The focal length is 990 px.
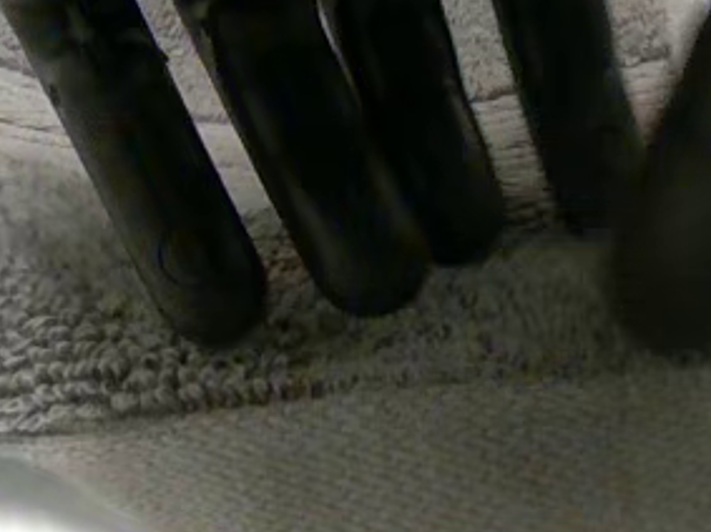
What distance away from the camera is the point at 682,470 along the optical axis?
126 millimetres

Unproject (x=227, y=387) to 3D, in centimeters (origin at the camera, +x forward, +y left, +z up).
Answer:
(14.4, 1.8, -1.7)

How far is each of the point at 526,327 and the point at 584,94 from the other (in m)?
0.035

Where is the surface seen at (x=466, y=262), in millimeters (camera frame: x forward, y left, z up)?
(146, -17, 1)

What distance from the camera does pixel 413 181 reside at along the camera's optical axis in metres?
0.140

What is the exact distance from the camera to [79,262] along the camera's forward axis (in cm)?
15.8

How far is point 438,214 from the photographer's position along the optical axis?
5.60 inches

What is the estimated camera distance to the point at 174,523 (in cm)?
14.4

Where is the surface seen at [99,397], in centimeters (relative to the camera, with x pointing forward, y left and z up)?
(14.7, 3.6, -1.9)

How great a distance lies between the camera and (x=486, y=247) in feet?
0.478

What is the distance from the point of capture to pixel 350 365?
0.464 feet

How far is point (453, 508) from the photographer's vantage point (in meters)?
0.131

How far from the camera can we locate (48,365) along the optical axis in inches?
5.93
